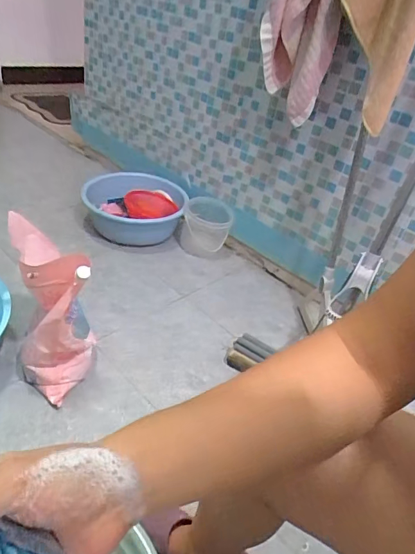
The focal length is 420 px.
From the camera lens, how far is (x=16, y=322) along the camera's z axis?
40.51 inches

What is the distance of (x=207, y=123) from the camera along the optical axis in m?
1.327

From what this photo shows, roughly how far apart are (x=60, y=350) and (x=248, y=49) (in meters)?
0.924

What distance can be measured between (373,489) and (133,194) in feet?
4.055

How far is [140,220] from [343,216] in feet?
1.931

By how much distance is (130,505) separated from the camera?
240mm

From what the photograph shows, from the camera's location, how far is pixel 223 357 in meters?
1.036

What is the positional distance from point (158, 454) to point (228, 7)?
1135 mm

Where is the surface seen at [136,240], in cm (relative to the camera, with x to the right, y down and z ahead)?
(-22.9, -11.9, 134.6)

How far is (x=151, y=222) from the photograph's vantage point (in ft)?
4.189

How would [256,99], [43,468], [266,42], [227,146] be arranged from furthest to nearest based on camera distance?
[227,146] > [256,99] > [266,42] > [43,468]

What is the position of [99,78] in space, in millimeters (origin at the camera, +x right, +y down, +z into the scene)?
(-462, -854, 1789)

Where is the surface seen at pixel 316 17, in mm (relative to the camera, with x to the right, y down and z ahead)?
(221, -526, 845)

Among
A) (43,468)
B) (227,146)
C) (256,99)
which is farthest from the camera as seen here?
(227,146)

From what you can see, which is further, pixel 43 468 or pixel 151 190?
pixel 151 190

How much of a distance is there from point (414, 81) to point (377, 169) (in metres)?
0.195

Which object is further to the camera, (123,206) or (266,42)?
(123,206)

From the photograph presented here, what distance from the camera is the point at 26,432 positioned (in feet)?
2.637

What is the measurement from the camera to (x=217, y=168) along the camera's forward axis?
1361 mm

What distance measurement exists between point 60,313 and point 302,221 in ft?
2.361

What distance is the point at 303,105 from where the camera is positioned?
960 mm

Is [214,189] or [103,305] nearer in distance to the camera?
[103,305]

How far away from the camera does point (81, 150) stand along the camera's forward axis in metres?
1.981
